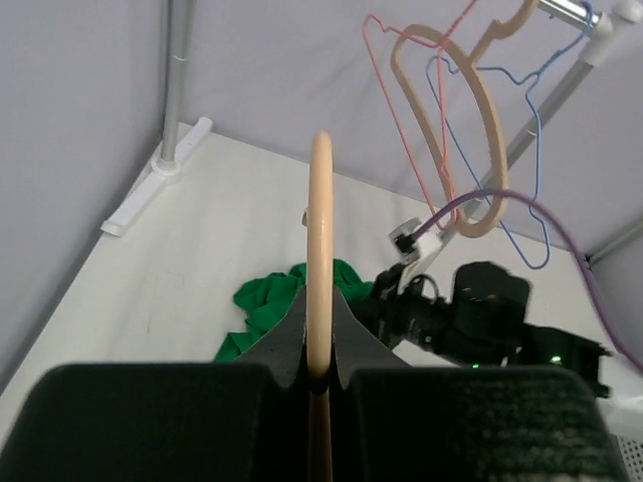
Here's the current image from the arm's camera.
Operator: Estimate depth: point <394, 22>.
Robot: The camera is 70.0 cm from point <394, 22>.
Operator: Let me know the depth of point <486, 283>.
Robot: Somewhere near 36.8 cm.
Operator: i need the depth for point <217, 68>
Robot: It's 78.6 cm away.
